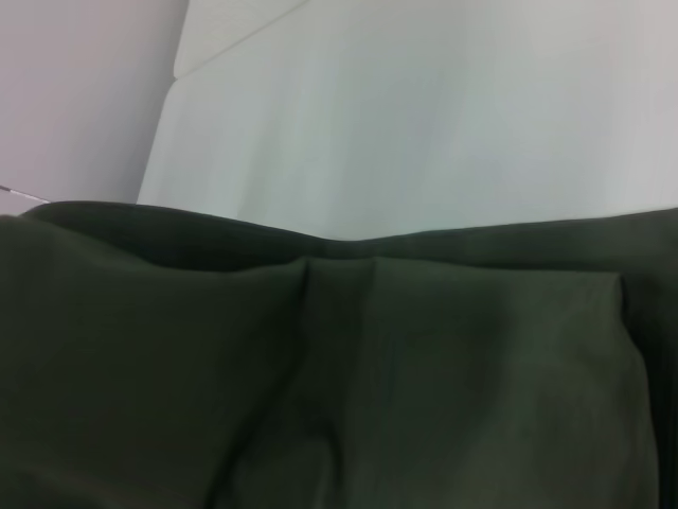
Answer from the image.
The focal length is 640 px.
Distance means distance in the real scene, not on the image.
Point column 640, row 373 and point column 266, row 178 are 15.7 inches apart.
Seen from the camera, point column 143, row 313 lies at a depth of 11.3 inches.
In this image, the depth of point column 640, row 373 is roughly 9.4 inches.
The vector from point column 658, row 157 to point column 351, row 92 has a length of 10.5 inches.
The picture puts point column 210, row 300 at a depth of 11.7 inches.
